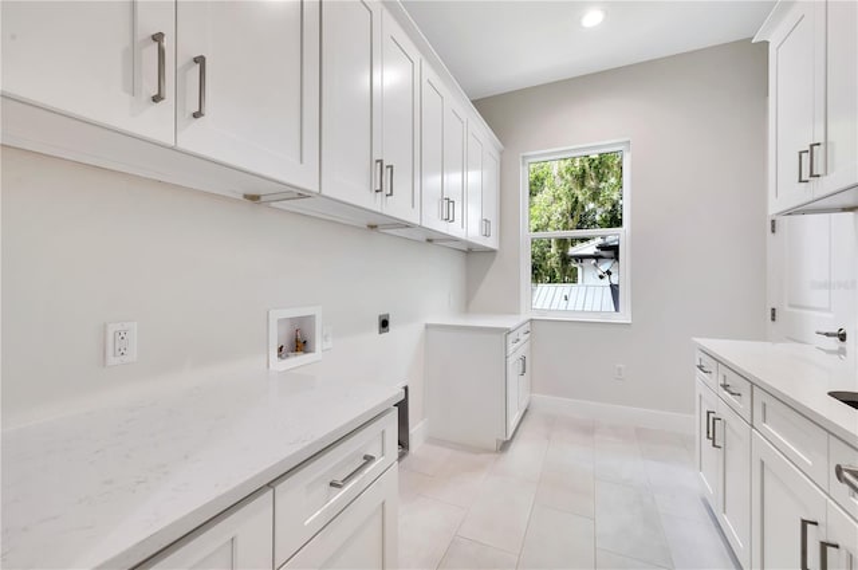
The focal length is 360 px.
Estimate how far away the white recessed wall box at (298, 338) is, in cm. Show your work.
Edges: (294, 307), (294, 367)
True span: about 26.3 cm
Span in the image = 367 - 307 = 60 px
Distance = focal length * true span / span in the image = 360 * 26.3 / 60 = 157.8 cm
